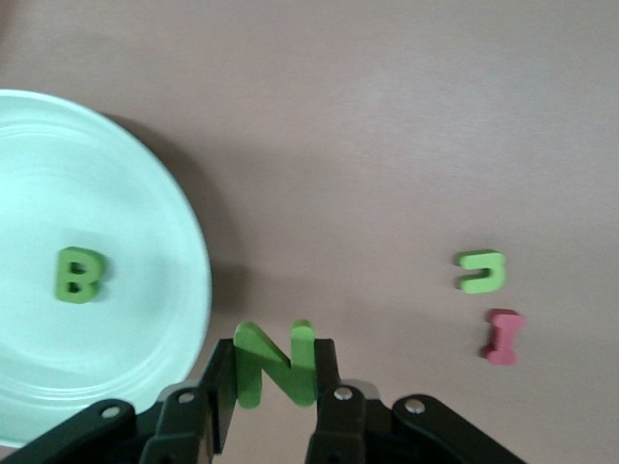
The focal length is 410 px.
Q1. If the gripper fingers can only open to 1 centimetre, is the green letter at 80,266 narrow enough to fit between them?
A. Yes B. No
A1. B

Q2. To place the blue plate at 54,178 at the green letter, would a person move it down or up in the picture?
A. down B. up
A2. A

Q3. Should the blue plate at 54,178 go left or right if it is to be horizontally centred in this photo?
A. right B. left
A3. A

Q4. Which way, right or left, should the green letter be shifted to be centred horizontally in the image?
A. right B. left
A4. A

